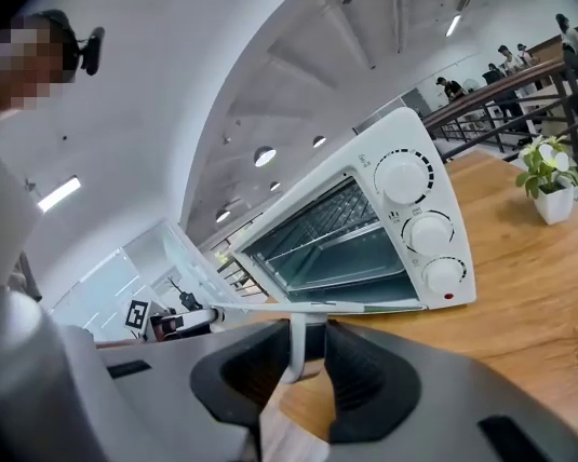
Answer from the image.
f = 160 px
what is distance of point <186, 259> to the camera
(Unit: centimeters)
Around 307.9cm
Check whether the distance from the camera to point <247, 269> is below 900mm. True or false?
True
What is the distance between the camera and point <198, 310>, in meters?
Around 0.266m
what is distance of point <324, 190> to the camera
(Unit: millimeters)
Around 189mm
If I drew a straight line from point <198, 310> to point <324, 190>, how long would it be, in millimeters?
Around 296mm
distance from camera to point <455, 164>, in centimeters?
Around 49.7cm
